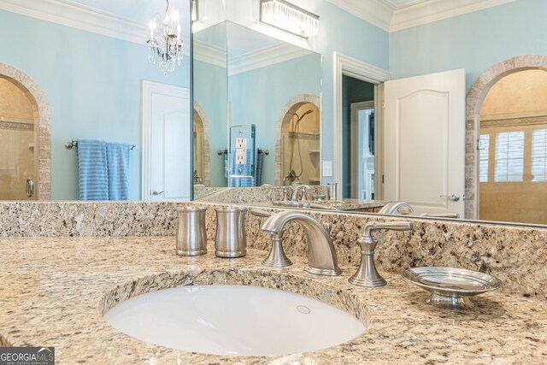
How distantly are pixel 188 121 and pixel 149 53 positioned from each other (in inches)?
16.6

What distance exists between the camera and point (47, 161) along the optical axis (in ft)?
5.75

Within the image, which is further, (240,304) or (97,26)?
(97,26)

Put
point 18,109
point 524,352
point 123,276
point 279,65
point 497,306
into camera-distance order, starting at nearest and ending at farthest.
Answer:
point 524,352, point 497,306, point 123,276, point 279,65, point 18,109

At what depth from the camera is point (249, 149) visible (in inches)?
61.9

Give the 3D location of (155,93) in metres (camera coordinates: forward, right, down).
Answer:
(1.94, -0.61, -0.46)

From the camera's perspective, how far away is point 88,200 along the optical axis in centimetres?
170

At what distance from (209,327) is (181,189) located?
1.06 m

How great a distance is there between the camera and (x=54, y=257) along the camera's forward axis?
1133 millimetres

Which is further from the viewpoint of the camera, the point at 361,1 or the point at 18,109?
the point at 18,109

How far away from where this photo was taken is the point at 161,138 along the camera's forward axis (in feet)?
6.36

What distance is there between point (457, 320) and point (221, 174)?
123 centimetres

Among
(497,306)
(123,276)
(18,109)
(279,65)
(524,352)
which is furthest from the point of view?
(18,109)

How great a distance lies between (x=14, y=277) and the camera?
0.91 metres

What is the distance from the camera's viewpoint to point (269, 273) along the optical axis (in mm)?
973

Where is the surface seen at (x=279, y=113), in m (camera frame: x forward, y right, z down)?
(1.40, 0.02, -0.26)

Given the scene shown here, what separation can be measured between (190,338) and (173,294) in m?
0.14

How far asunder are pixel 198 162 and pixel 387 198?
3.44ft

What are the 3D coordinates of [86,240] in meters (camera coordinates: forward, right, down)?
(1.43, -0.71, 0.22)

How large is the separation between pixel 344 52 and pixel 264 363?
35.7 inches

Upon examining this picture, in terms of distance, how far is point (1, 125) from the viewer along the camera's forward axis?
175 cm

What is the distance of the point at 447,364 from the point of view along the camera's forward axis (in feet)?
1.58

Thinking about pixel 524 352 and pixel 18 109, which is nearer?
pixel 524 352
